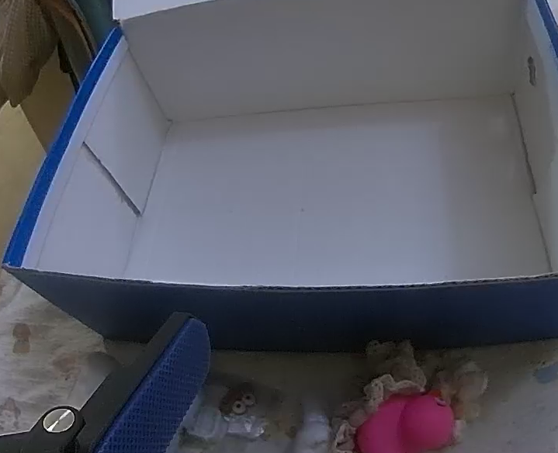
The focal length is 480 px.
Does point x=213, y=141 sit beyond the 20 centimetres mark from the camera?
Yes.

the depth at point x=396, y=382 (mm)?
Looking through the camera, point x=396, y=382 is about 219 millimetres away.

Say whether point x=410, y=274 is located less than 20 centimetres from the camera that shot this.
No.

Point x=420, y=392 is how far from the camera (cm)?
The camera sees point x=420, y=392 at a depth of 22.5 centimetres.

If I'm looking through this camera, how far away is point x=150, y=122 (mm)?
In this image, the depth of point x=150, y=122 is roughly 431 millimetres.

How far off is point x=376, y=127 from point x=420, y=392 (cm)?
Point x=376, y=127 lies at a distance from point x=420, y=392 of about 23.5 centimetres.

